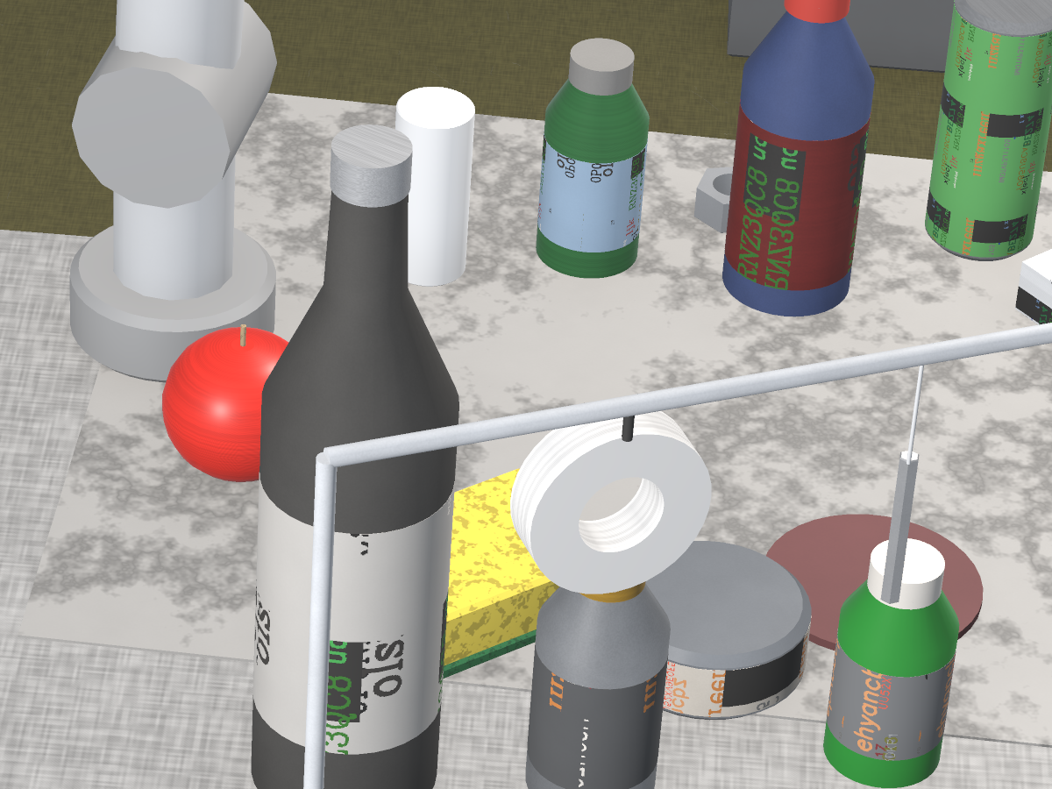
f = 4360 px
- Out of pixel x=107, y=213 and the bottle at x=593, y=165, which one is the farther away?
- Pixel x=107, y=213
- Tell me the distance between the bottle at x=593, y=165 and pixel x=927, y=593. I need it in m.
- 0.37 m
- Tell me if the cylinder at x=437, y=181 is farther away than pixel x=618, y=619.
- Yes
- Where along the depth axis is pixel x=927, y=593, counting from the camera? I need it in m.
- 1.75 m
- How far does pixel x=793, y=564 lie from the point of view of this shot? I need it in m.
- 1.90 m
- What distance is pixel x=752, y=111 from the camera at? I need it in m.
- 2.02 m
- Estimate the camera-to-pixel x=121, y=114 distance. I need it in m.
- 1.92 m
